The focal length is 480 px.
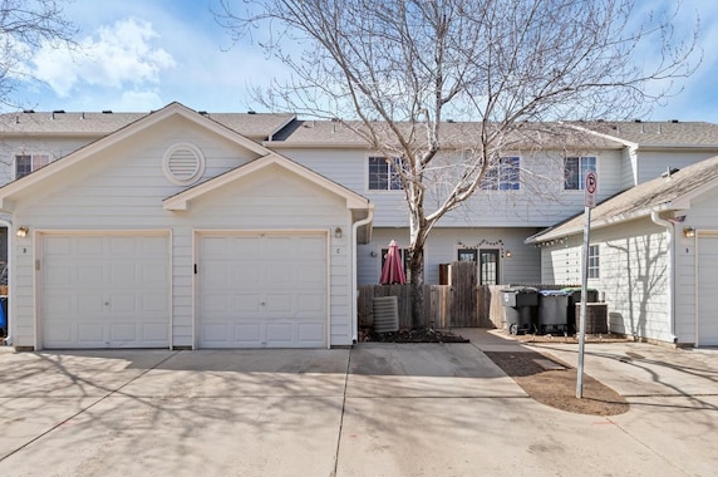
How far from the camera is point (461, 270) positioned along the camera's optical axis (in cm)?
1329

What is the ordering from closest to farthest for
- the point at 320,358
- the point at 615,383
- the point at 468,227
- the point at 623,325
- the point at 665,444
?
the point at 665,444
the point at 615,383
the point at 320,358
the point at 623,325
the point at 468,227

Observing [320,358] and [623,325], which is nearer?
[320,358]

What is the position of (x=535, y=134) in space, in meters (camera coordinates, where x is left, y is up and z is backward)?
(-3.79, 2.23, -10.14)

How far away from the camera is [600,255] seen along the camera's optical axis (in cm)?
1252

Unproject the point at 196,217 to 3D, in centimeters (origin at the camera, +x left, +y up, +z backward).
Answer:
(314, 40, -922)

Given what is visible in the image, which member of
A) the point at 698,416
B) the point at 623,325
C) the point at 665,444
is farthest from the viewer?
the point at 623,325

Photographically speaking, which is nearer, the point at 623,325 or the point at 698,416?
the point at 698,416

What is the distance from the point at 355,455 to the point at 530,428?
1922 mm

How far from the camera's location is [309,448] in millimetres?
4518

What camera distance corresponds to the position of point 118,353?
8890 mm

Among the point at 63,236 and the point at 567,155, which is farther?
the point at 567,155

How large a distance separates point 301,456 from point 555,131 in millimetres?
8334

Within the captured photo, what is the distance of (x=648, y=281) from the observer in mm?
10172

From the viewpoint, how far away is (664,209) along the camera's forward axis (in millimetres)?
9253

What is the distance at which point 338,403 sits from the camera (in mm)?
5826

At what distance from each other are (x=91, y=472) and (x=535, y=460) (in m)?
3.83

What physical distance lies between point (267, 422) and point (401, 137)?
613 centimetres

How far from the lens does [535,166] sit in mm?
15324

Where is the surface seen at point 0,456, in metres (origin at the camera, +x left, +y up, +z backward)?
(3.27, -1.99, -4.42)

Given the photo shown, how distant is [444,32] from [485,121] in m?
1.83

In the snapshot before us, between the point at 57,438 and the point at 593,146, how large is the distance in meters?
14.0

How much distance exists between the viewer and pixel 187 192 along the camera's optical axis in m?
8.93
